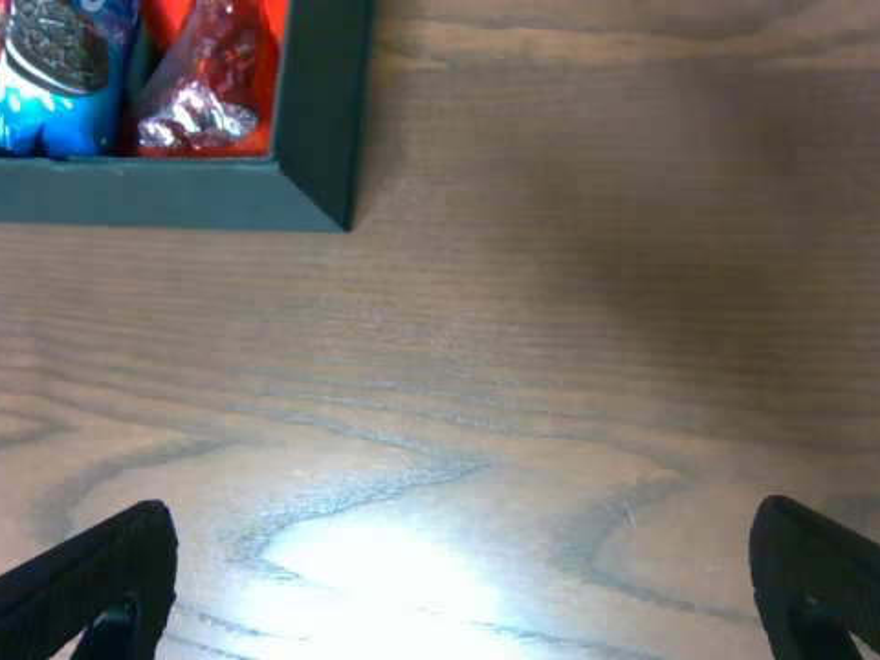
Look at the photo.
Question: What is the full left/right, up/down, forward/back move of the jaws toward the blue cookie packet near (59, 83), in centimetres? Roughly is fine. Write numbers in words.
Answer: left: fifteen centimetres; up: six centimetres; forward: sixteen centimetres

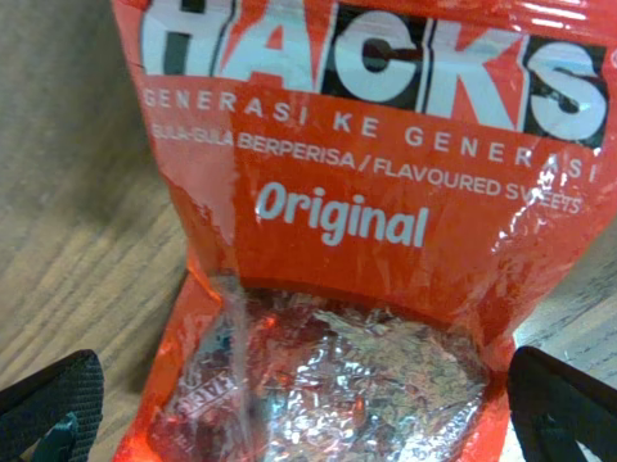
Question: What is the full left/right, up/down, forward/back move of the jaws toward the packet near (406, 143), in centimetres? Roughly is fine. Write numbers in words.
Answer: right: two centimetres; up: five centimetres; forward: zero centimetres

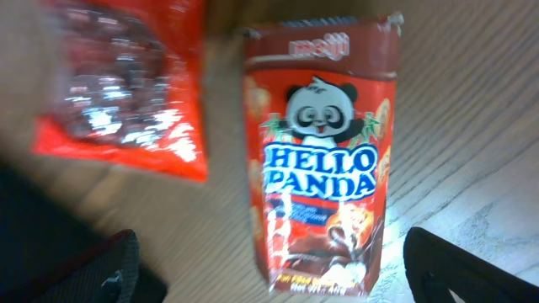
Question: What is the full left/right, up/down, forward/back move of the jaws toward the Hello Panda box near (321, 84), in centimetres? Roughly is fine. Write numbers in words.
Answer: right: two centimetres; up: five centimetres; forward: five centimetres

